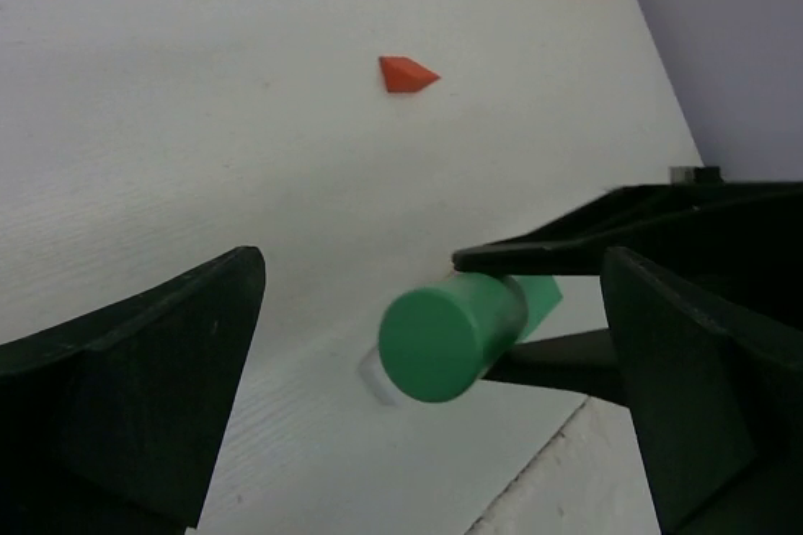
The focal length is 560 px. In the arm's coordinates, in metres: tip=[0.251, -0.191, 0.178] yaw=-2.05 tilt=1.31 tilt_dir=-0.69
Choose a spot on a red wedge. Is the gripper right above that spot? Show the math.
Red wedge: at (407, 75)
Spot straight below the gripper: (422, 287)
Error right in the image ≈ 0.102 m (measured in the arm's xy plane; from this camera angle, the point appears left of the landing spot)
Error up in the image ≈ 0.199 m
Image right, in the arm's axes = (cos(yaw), sin(yaw)) = (cos(-2.05), sin(-2.05)) = (-0.461, -0.887)
Image up, in the arm's axes = (-sin(yaw), cos(yaw)) = (0.887, -0.461)
Move = error right · image right + error up · image up = 0.102 · (-0.461, -0.887) + 0.199 · (0.887, -0.461) = (0.129, -0.182) m
Target = tip + move = (0.251, -0.191) + (0.129, -0.182) = (0.380, -0.373) m
Length of the move = √(0.129² + (-0.182)²) = 0.223 m
Lined up (within 0.02 m)? 0.223 ≥ 0.02, so no
